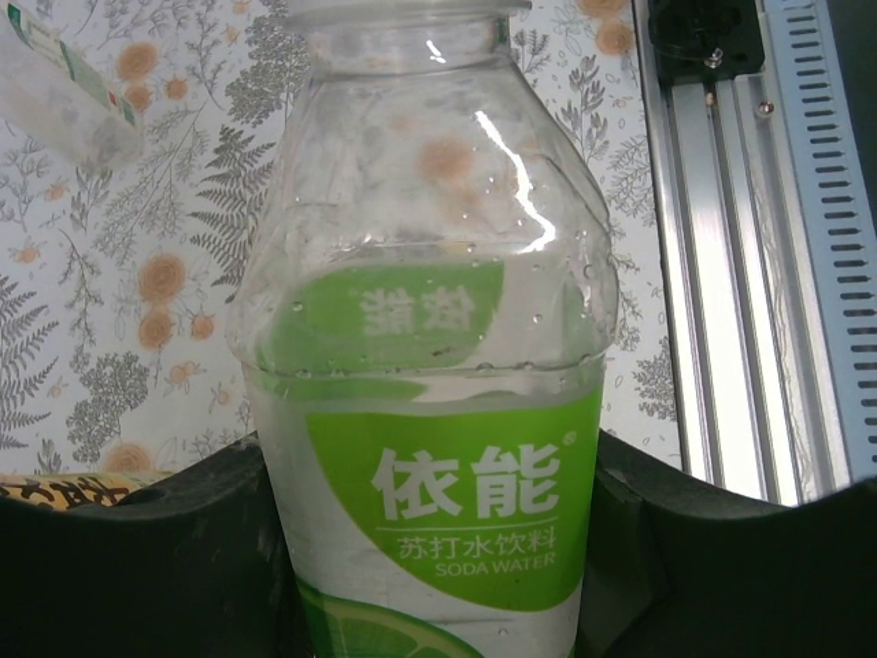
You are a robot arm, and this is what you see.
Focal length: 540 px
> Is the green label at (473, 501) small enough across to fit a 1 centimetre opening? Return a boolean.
false
